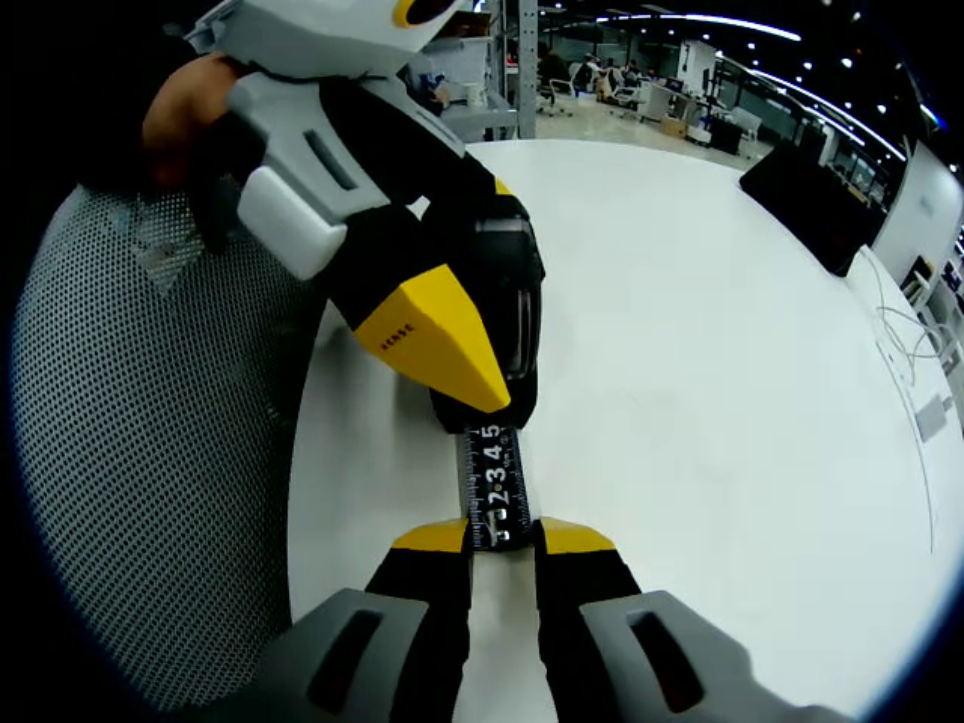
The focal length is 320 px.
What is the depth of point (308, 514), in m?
0.12
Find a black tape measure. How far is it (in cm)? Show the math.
Pixel: (490, 466)
Edges: (463, 493), (523, 483)
Size in pixels = √((523 - 463)² + (493 - 483)²) = 61 px
Physical size ≈ 2.4 cm
Depth = focal length · physical size / size in pixels = 320 · 2.4 / 61 = 12.6 cm
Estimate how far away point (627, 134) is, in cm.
264.0
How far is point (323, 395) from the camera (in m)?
0.16
